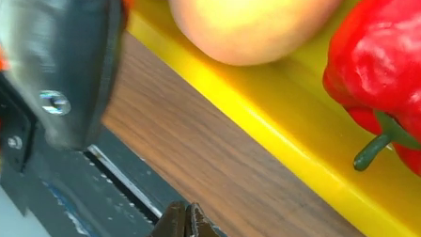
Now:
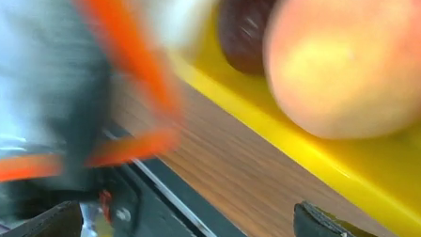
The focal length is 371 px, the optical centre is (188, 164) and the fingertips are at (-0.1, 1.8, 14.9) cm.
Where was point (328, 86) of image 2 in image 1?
out of view
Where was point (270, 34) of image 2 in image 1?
out of view
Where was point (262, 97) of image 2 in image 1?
[165, 18]
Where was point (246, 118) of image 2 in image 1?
[148, 42]
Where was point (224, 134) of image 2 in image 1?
[126, 57]
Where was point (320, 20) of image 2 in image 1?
out of view
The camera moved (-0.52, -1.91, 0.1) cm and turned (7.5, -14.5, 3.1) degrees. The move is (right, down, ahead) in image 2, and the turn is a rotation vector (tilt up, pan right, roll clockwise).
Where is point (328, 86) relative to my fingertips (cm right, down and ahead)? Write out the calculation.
In image 1: out of view, so can't triangulate
Depth ≈ 13.1 cm
Right of the camera = (x - centre x) * depth / focal length = (328 - 188) * 13.1 / 371 = 4.9 cm
Down from the camera = (y - centre y) * depth / focal length = (86 - 164) * 13.1 / 371 = -2.8 cm
Offset = (right, down, depth) - fingertips = (4.9, -2.8, 13.1) - (-0.1, 1.8, 14.9) = (5.0, -4.6, -1.8) cm
Between the fingers? no
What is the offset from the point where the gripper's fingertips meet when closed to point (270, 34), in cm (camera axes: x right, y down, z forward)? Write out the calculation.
In image 1: out of view, so can't triangulate
Depth ≈ 15.5 cm
Right of the camera = (x - centre x) * depth / focal length = (270 - 188) * 15.5 / 371 = 3.4 cm
Down from the camera = (y - centre y) * depth / focal length = (34 - 164) * 15.5 / 371 = -5.4 cm
Offset = (right, down, depth) - fingertips = (3.4, -5.4, 15.5) - (-0.1, 1.8, 14.9) = (3.5, -7.2, 0.6) cm
Between the fingers? no
